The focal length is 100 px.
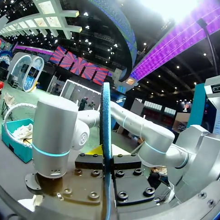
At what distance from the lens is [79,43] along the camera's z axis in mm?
5468

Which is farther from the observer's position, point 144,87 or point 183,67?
point 144,87

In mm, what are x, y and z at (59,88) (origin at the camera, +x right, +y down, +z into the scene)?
(-4022, -1717, 6826)

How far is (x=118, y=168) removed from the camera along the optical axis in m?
0.078

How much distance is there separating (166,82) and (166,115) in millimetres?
2474

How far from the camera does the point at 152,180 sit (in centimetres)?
141.3

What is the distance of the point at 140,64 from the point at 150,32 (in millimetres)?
2194

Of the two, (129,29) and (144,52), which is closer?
(129,29)

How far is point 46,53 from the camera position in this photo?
5853mm

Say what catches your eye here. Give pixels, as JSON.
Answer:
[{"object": "insole", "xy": [106, 133]}]

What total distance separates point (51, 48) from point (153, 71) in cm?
828.2

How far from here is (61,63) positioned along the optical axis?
6252 mm

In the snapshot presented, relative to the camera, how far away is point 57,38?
494.2cm

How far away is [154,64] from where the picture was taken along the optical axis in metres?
4.537

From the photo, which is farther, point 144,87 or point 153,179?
point 144,87

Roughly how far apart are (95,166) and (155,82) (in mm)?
7726

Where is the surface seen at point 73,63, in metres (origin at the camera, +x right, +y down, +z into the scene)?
(-2.872, -3.551, 6.529)

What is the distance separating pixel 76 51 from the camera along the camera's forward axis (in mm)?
6252
